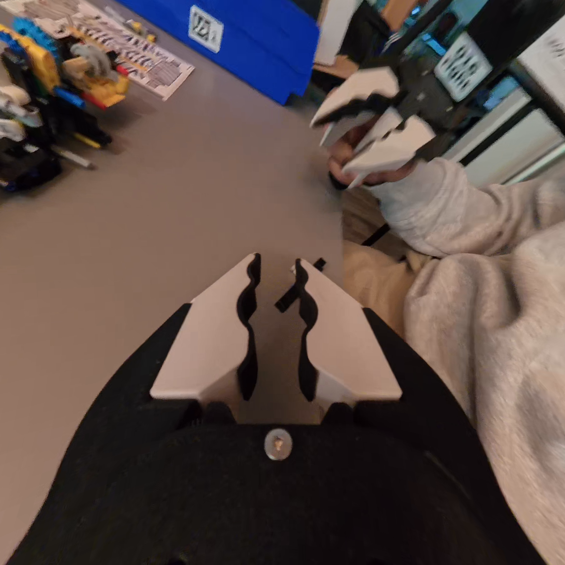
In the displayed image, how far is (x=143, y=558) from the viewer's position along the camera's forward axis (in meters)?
0.037

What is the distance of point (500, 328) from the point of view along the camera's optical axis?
18.8cm

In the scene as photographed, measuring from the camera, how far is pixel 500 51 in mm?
179

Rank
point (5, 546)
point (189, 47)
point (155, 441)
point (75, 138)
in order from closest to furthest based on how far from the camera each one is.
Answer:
point (155, 441) → point (5, 546) → point (75, 138) → point (189, 47)

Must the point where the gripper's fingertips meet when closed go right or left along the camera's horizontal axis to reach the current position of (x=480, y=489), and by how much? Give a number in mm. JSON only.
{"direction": "right", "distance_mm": 40}

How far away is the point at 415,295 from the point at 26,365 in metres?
0.323

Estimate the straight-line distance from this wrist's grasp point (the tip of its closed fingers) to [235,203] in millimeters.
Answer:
108

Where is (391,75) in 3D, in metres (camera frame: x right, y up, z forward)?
(0.090, 0.171, 0.197)

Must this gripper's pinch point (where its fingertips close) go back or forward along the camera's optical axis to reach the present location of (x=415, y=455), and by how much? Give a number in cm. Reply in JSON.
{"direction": "back", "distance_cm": 10.4}

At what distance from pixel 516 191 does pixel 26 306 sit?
0.514 metres

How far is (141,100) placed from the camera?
23.7 centimetres

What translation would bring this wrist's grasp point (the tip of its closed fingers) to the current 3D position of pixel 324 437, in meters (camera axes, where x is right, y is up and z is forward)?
(0.009, -0.048, -0.101)

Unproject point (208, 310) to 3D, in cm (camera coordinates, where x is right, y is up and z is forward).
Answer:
(-2.9, -1.1, 9.2)

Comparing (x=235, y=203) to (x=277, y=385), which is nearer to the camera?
(x=277, y=385)

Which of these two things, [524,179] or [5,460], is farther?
[524,179]

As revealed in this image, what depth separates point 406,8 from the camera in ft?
6.037

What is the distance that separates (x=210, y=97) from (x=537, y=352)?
41.7 cm

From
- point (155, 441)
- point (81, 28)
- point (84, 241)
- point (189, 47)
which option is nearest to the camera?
point (155, 441)

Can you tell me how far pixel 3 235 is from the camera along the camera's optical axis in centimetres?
13.2

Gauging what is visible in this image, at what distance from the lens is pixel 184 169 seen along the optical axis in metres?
0.219

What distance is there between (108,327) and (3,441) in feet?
0.184

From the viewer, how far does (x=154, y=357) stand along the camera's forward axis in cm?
7.4

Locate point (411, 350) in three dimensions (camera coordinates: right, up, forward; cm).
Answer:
(4.1, -2.2, 7.6)

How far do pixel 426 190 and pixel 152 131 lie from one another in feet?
1.059

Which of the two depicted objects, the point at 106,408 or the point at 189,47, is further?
the point at 189,47

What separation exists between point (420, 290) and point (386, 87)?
206 mm

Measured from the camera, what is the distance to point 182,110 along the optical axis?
0.259 meters
